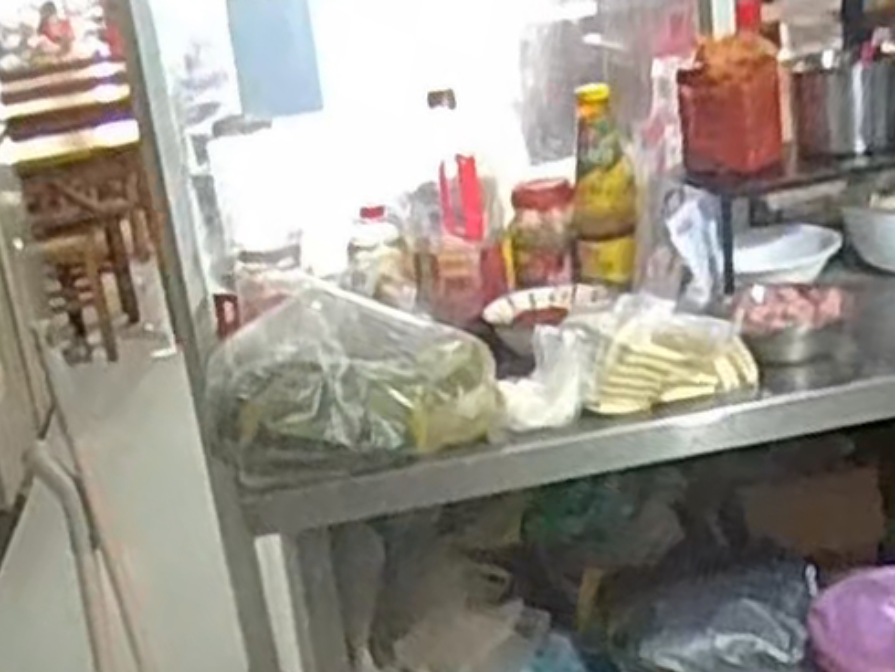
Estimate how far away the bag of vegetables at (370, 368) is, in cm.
130.2
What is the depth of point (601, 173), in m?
1.48
